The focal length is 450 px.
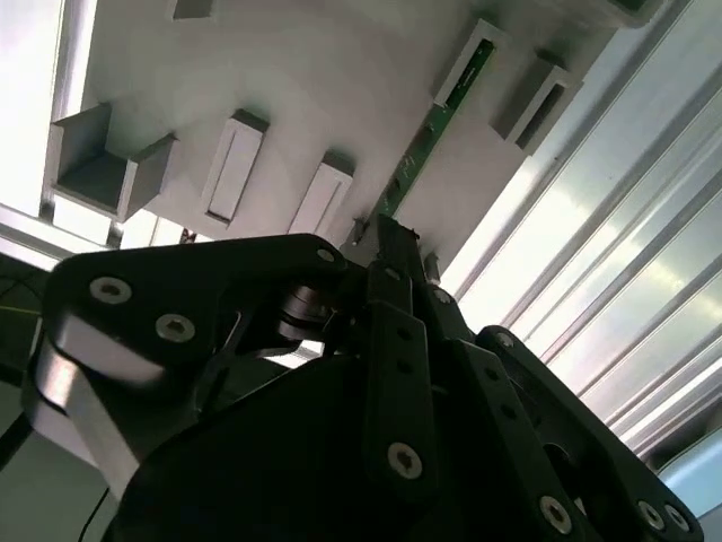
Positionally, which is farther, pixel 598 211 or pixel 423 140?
pixel 598 211

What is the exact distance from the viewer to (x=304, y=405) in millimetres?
75

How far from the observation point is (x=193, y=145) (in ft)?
0.74

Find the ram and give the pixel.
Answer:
(434,125)

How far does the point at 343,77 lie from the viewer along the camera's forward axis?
0.21m

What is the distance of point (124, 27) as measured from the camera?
0.20 meters

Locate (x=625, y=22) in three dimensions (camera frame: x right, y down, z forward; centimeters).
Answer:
(9.5, -8.7, 15.7)

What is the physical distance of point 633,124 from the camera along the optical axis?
0.714ft

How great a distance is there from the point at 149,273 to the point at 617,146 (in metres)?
0.23

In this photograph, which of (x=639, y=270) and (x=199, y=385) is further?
(x=639, y=270)

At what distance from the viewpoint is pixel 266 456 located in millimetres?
64

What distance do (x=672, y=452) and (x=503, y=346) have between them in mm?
311

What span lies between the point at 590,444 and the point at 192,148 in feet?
0.70

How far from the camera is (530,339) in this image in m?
0.29

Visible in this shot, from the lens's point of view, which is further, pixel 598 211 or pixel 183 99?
pixel 598 211

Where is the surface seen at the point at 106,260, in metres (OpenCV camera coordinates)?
(-0.045, -0.001, 0.079)

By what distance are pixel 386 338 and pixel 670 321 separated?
10.50 inches

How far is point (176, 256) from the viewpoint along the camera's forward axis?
89 millimetres
